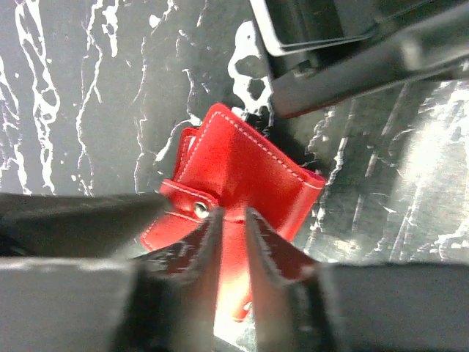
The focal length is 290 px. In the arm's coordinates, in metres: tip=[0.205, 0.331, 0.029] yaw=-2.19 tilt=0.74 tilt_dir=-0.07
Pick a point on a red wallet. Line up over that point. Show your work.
Red wallet: pixel (245, 172)
Spot straight below the gripper: (234, 216)
Gap right in the image: about 0.008 m
Gap up in the image: about 0.024 m
Image right, in the arm's axes = (cos(yaw), sin(yaw)) = (cos(-2.19), sin(-2.19)) = (-0.580, -0.814)
Image up, in the arm's axes = (-sin(yaw), cos(yaw)) = (0.814, -0.580)
Move = gap right * image right + gap up * image up = 0.008 * (-0.580, -0.814) + 0.024 * (0.814, -0.580) = (0.015, -0.020) m
Goal = tip + move = (0.205, 0.331) + (0.015, -0.020) = (0.220, 0.311) m
Length of the move = sqrt(0.015^2 + (-0.020)^2) = 0.025 m
Lined up already (within 0.02 m)? 0.025 >= 0.02, so no
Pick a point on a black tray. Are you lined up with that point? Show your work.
Black tray: pixel (293, 30)
Spot straight below the gripper: (234, 216)
Gap right in the image: about 0.039 m
Gap up in the image: about 0.077 m
Image right, in the arm's axes = (cos(yaw), sin(yaw)) = (cos(-2.19), sin(-2.19)) = (-0.580, -0.814)
Image up, in the arm's axes = (-sin(yaw), cos(yaw)) = (0.814, -0.580)
Move = gap right * image right + gap up * image up = 0.039 * (-0.580, -0.814) + 0.077 * (0.814, -0.580) = (0.040, -0.076) m
Goal = tip + move = (0.205, 0.331) + (0.040, -0.076) = (0.245, 0.255) m
Length of the move = sqrt(0.040^2 + (-0.076)^2) = 0.086 m
Lined up (within 0.02 m)? 0.086 >= 0.02, so no
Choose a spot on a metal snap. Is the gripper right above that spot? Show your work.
Metal snap: pixel (199, 210)
Spot straight below the gripper: (234, 216)
Gap right in the image: about -0.019 m
Gap up in the image: about 0.001 m
Image right, in the arm's axes = (cos(yaw), sin(yaw)) = (cos(-2.19), sin(-2.19)) = (-0.580, -0.814)
Image up, in the arm's axes = (-sin(yaw), cos(yaw)) = (0.814, -0.580)
Move = gap right * image right + gap up * image up = -0.019 * (-0.580, -0.814) + 0.001 * (0.814, -0.580) = (0.012, 0.015) m
Goal = tip + move = (0.205, 0.331) + (0.012, 0.015) = (0.217, 0.346) m
Length of the move = sqrt(0.012^2 + 0.015^2) = 0.019 m
Lined up (within 0.02 m)? 0.019 < 0.02, so yes
